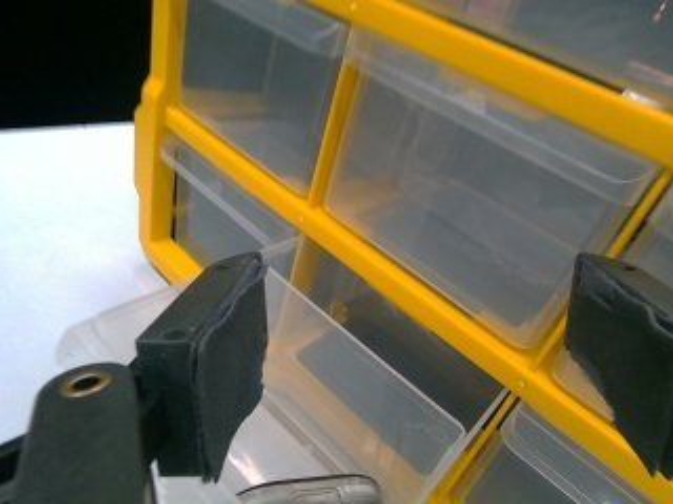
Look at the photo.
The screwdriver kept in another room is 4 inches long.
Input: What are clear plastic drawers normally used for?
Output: They are used for storing and sorting small items.
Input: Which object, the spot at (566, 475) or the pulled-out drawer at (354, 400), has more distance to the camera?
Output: The pulled-out drawer at (354, 400) is deeper.
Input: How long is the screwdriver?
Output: 4 inches
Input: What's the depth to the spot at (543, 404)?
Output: Roughly 16.0 cm from the viewpoint.
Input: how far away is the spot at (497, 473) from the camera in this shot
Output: Roughly 18.8 cm.
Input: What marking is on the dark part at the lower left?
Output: A round brass-coloured ring
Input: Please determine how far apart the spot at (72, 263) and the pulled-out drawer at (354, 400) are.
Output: About 23.4 cm, straight-line.
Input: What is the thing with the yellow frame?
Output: It is a storage cabinet with clear plastic drawers.
